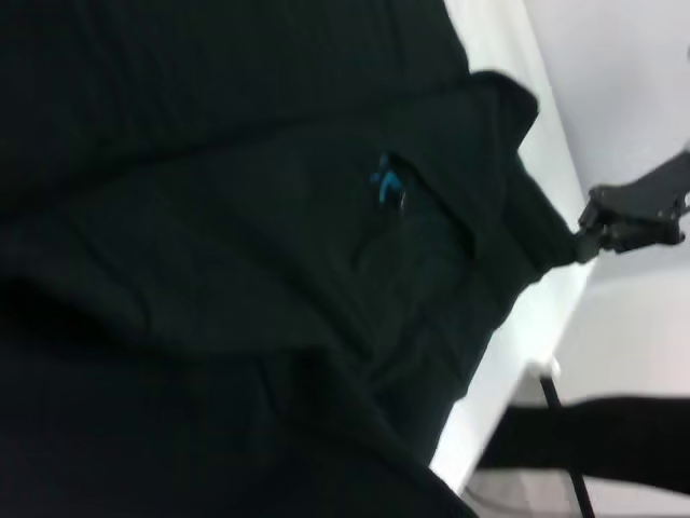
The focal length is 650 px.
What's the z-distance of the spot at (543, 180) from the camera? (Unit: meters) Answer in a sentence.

The z-distance from the camera to the spot at (543, 180) is 0.70 m.

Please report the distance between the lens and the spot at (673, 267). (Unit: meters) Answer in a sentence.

The spot at (673, 267) sits 0.86 m from the camera.

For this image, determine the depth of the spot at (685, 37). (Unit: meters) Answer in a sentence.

The spot at (685, 37) has a depth from the camera of 0.77 m.

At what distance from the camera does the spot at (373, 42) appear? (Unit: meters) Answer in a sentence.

The spot at (373, 42) lies at roughly 0.40 m from the camera.

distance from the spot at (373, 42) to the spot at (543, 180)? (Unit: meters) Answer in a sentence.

A string stretched from the spot at (373, 42) to the spot at (543, 180) would measure 0.36 m.

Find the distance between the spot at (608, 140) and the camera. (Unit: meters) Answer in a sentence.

The distance from the camera to the spot at (608, 140) comes out to 0.85 m.

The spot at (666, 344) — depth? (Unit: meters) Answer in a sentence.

Measured from the camera, the spot at (666, 344) is 0.89 m away.

